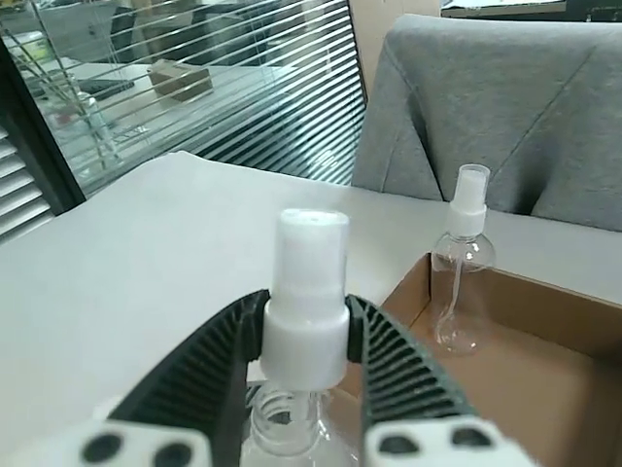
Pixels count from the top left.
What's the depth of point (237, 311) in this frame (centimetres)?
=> 12.0 cm
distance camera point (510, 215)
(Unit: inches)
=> 18.7 in
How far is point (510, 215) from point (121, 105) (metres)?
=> 0.622 m
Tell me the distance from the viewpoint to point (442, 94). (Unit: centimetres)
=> 44.1 cm
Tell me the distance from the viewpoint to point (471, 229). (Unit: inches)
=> 10.8 in
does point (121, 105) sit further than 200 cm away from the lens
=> no
